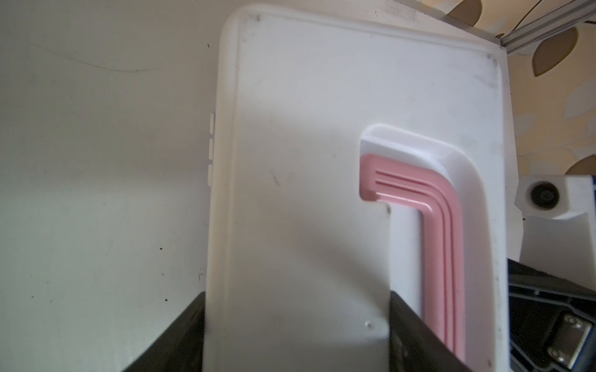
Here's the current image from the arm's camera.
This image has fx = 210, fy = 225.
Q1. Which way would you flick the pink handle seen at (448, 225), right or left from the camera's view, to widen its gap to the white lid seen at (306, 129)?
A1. Right

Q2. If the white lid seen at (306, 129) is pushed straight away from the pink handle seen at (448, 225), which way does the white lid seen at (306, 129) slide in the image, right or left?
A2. Left

